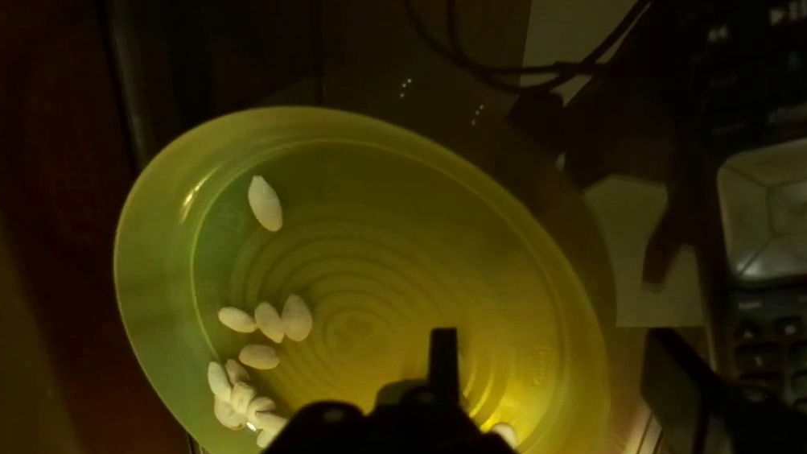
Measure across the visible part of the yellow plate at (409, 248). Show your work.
Actual size ~ 17.0 cm
Edges: (116, 283), (591, 305)
Size in pixels = sqrt((591 - 116)**2 + (305 - 283)**2) = 476 px
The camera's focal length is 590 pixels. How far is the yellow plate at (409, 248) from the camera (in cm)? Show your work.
Depth = focal length * actual size / size in pixels = 590 * 17.0 / 476 = 21.1 cm
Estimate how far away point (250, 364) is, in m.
0.244
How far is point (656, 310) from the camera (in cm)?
19.6
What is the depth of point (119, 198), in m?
0.232
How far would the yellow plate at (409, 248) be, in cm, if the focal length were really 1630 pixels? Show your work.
Depth = focal length * actual size / size in pixels = 1630 * 17.0 / 476 = 58.2 cm
